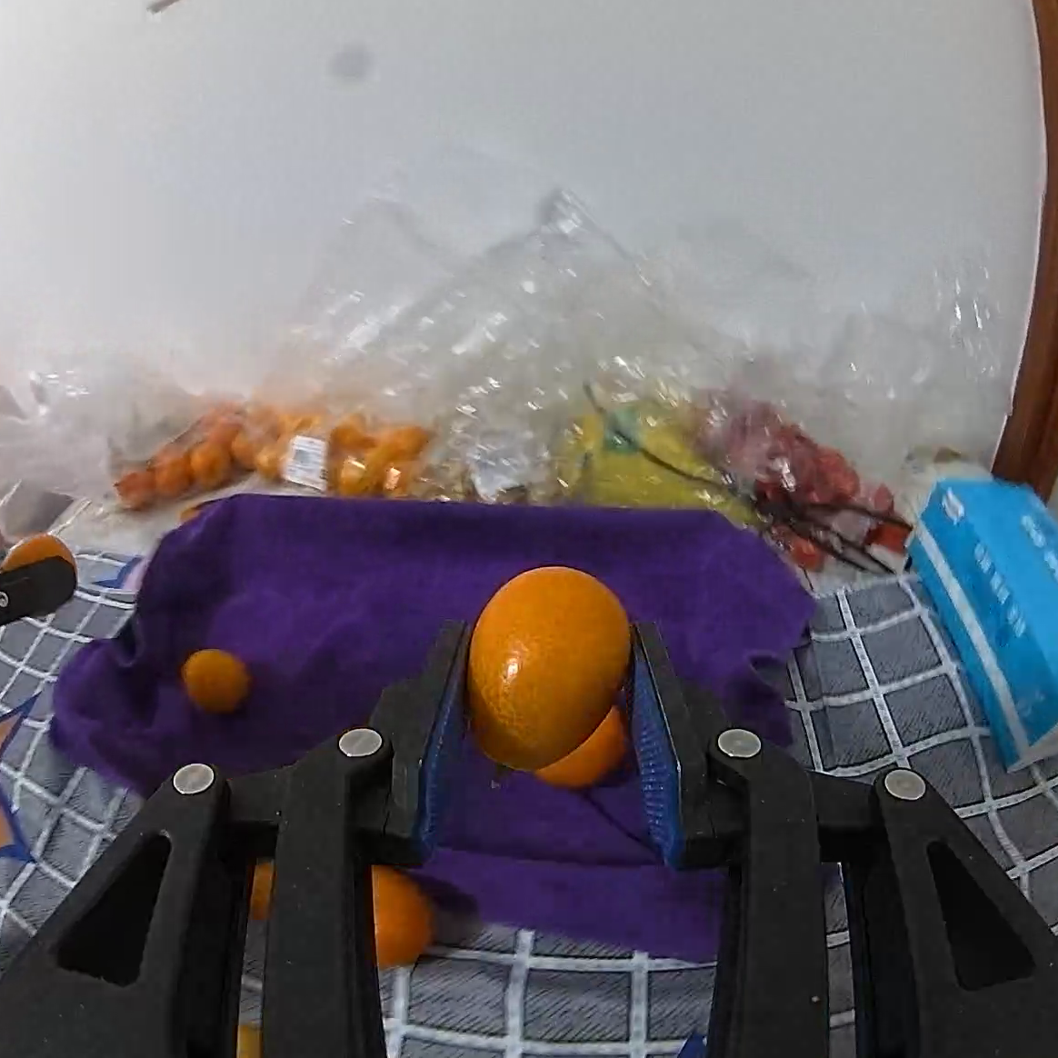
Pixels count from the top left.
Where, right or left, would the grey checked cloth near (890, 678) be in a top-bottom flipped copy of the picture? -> right
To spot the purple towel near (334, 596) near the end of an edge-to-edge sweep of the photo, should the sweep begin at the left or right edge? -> right
